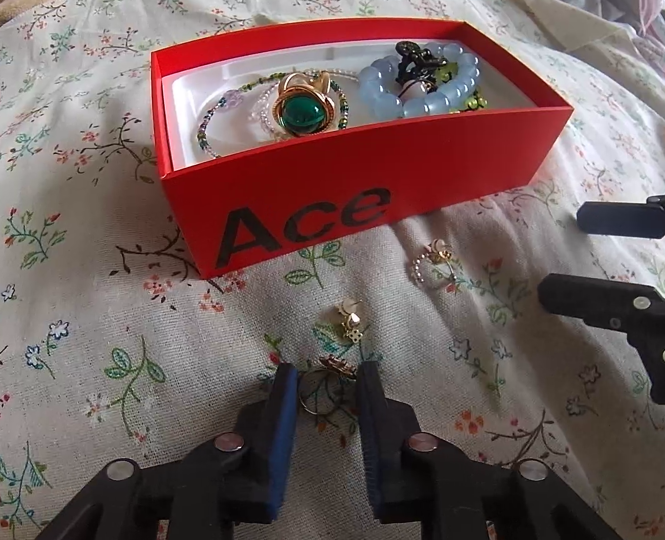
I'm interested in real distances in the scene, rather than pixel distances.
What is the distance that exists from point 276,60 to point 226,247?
3.89 inches

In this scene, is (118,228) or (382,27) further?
(382,27)

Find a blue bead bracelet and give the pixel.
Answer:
[421, 90]

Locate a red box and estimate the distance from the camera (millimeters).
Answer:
[330,182], 117 millimeters

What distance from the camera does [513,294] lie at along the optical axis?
14.5cm

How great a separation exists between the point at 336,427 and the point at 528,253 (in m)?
0.117

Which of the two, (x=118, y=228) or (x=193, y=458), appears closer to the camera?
(x=193, y=458)

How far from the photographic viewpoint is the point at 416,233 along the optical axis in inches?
6.22

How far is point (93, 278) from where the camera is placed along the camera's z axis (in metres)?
0.119

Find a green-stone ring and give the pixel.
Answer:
(303, 111)

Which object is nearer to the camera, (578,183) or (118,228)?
(118,228)

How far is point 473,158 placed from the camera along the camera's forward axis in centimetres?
13.6

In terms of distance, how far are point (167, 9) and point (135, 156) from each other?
0.809ft

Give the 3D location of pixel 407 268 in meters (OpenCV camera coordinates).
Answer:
(0.032, -0.001, 0.148)

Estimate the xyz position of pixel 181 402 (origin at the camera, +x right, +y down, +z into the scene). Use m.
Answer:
(-0.051, 0.044, 0.106)

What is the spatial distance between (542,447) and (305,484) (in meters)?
0.091

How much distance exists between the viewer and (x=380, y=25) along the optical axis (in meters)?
0.156

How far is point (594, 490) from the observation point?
3.77 inches

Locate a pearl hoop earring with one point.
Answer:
(435, 258)

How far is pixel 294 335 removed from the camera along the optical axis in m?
0.125

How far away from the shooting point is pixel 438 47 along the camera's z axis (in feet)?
0.534

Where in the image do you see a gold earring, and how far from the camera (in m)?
(350, 320), 0.131 m

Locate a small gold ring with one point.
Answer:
(325, 388)
